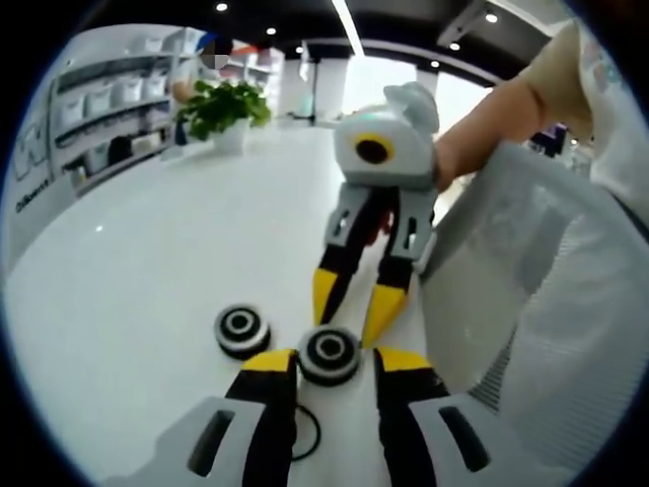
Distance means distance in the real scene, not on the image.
I'd like to know the distance between the point at (x=341, y=63) and the point at (x=339, y=94). Roughly is fine.
851 mm
Distance, the point at (x=369, y=265) to the point at (x=300, y=138)? Roughly is fine.
978 mm
Work out how far the point at (x=321, y=71) is from the camera's viewpoint. Roughly is fine.
3746 mm
